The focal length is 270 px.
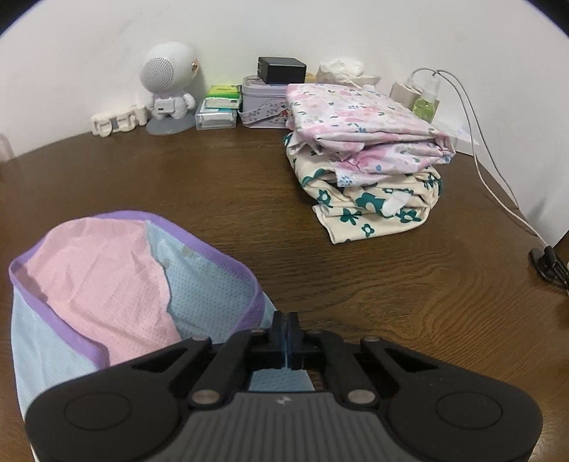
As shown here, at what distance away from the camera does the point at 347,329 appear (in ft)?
0.571

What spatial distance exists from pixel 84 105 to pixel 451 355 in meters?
0.592

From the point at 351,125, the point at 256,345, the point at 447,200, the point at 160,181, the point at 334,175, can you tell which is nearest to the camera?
the point at 256,345

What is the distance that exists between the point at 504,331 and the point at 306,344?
0.217 meters

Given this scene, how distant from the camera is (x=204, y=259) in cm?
18.9

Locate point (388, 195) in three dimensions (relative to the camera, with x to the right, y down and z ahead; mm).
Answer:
(89, -52, 210)

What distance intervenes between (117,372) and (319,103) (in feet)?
0.807

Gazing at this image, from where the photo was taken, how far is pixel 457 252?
23.2cm

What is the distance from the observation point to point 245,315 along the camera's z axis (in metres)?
0.165

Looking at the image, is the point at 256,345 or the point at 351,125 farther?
the point at 351,125

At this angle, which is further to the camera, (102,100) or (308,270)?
(102,100)

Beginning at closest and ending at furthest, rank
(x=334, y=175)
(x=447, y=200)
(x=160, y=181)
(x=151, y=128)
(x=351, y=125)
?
1. (x=351, y=125)
2. (x=334, y=175)
3. (x=160, y=181)
4. (x=447, y=200)
5. (x=151, y=128)

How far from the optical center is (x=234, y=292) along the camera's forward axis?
0.175m

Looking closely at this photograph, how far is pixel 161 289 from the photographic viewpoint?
0.172 metres

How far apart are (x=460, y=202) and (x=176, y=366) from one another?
1.176 feet

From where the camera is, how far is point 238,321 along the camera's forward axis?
0.163 metres

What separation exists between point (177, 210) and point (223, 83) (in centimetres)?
24.7

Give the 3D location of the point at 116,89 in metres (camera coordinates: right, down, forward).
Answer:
(-0.270, -0.270, 0.296)

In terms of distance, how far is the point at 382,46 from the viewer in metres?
0.295

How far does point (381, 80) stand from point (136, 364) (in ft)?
1.569

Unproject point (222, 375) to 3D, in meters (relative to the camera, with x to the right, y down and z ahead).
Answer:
(-0.018, 0.035, 0.072)

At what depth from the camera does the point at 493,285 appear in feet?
0.692
